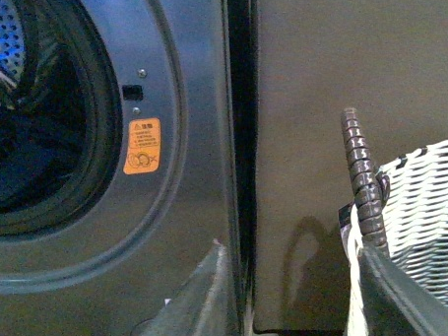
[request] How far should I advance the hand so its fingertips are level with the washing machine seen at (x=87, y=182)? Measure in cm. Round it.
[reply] 28 cm
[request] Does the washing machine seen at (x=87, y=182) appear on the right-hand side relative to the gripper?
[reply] no
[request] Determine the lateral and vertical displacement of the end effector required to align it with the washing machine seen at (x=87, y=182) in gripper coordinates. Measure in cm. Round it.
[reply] left 19 cm; down 16 cm
